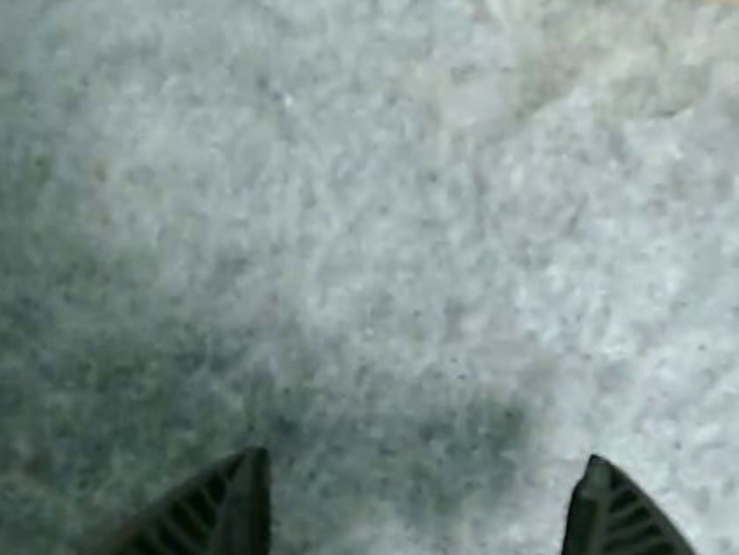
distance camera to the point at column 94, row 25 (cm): 14.2
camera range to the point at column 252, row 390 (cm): 12.9
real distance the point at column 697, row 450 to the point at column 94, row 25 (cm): 12.6
